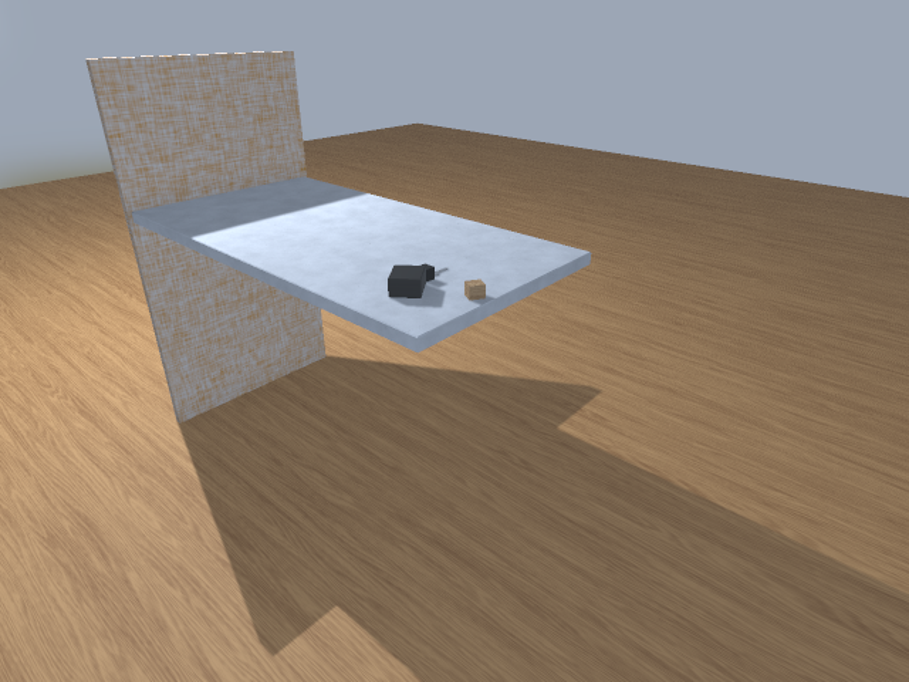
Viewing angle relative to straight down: 62°
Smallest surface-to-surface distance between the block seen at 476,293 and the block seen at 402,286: 0.076 m
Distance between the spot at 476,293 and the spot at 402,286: 0.132 m
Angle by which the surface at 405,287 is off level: 89°
